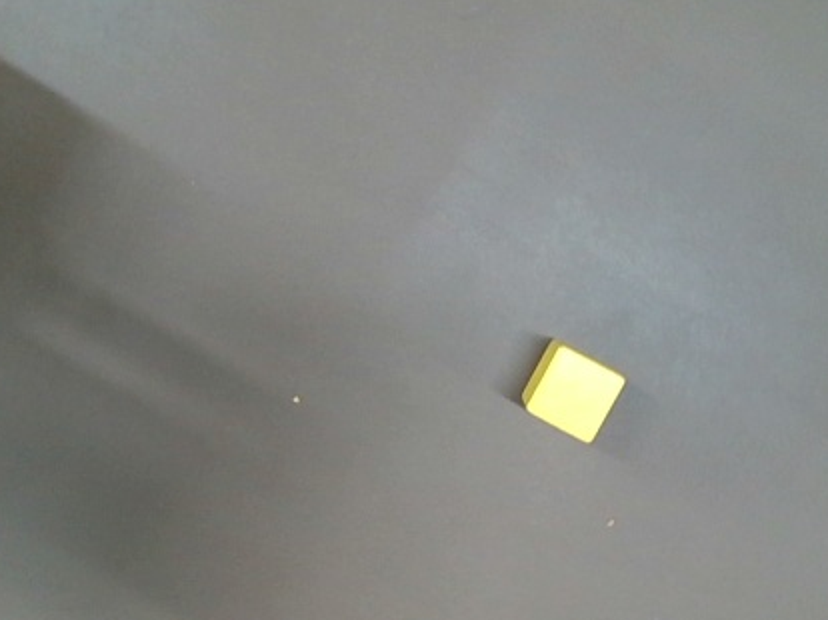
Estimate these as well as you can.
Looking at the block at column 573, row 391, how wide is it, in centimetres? It measures about 5.6 centimetres.
